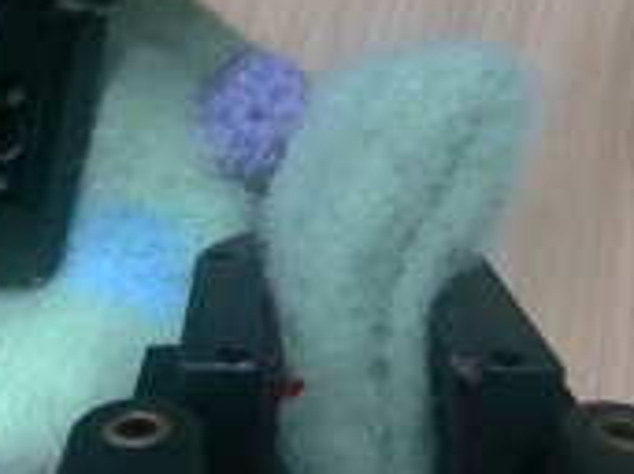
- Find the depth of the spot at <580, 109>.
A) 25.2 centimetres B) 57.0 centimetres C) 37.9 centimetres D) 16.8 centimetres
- A)
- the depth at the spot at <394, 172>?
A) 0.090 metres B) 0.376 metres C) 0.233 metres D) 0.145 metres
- A)
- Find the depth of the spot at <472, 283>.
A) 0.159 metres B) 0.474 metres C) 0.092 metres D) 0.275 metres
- C)
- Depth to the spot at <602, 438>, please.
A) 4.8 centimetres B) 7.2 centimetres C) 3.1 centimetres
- B)
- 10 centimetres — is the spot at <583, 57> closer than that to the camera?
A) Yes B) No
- B)
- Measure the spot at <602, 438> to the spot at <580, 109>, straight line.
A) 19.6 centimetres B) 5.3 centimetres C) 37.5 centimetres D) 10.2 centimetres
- A)
